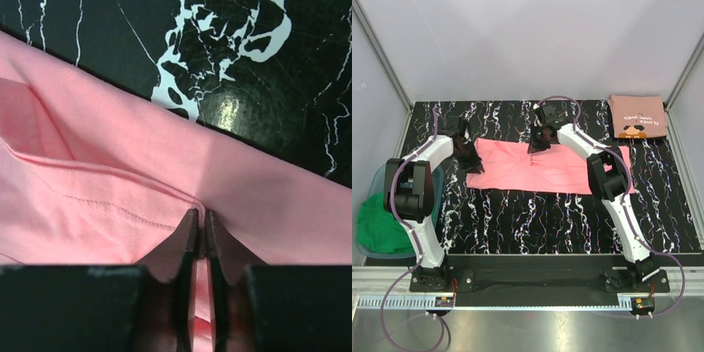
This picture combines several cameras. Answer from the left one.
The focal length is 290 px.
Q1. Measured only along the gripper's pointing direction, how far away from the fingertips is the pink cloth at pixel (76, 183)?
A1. 2.4 centimeters

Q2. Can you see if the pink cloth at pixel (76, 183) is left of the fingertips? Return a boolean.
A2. True

